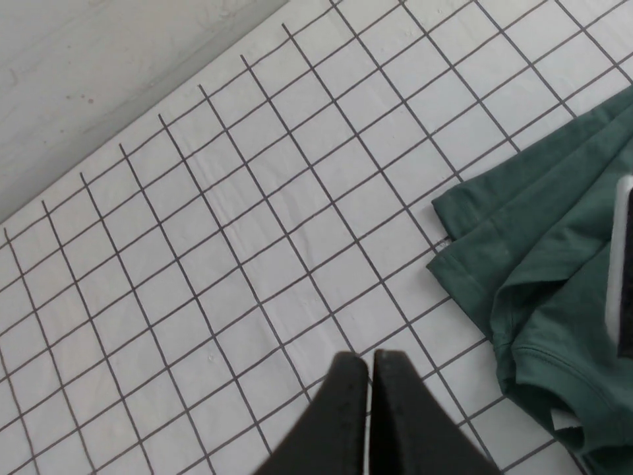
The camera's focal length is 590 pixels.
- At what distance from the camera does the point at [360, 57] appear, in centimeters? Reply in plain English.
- In this image, the depth of the point at [360, 57] is roughly 51.2cm.
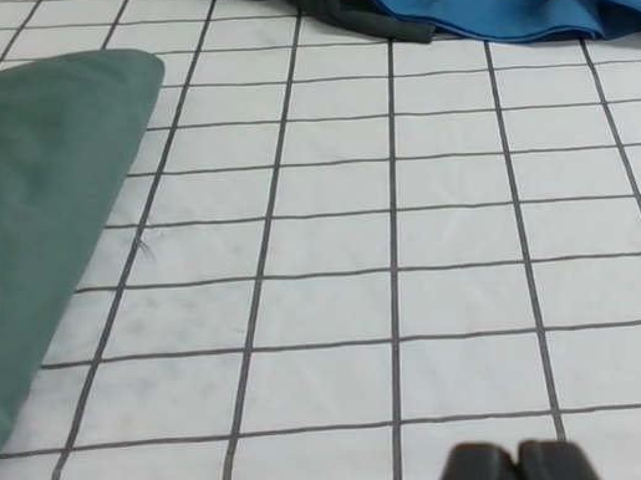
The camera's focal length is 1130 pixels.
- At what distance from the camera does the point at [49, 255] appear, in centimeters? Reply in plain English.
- In this image, the depth of the point at [49, 255] is roughly 40.8cm.
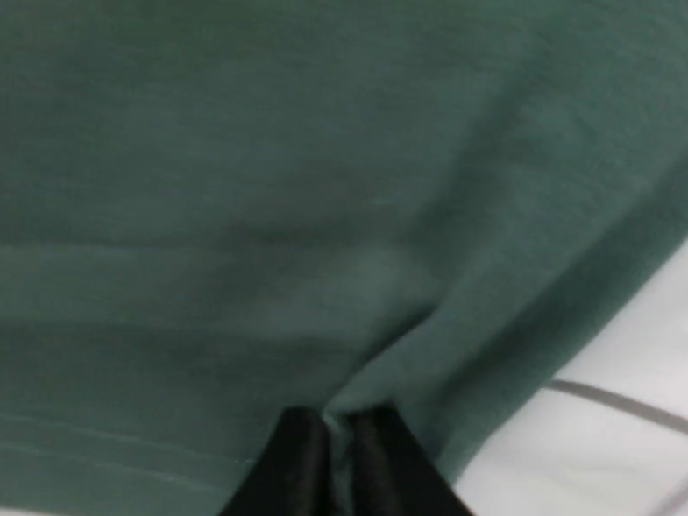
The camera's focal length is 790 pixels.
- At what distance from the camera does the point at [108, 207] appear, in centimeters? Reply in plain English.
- In this image, the depth of the point at [108, 207] is roughly 11.0cm.
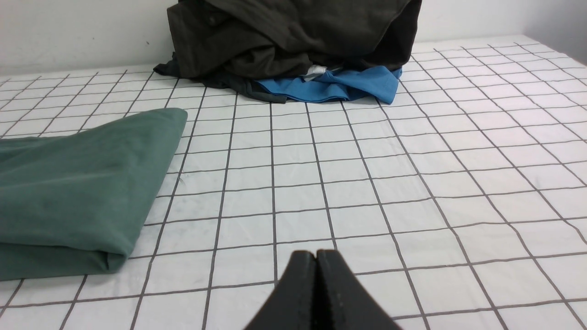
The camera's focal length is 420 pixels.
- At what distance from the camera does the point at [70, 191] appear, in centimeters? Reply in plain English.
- In this image, the depth of the point at [70, 191] is roughly 35.2cm.
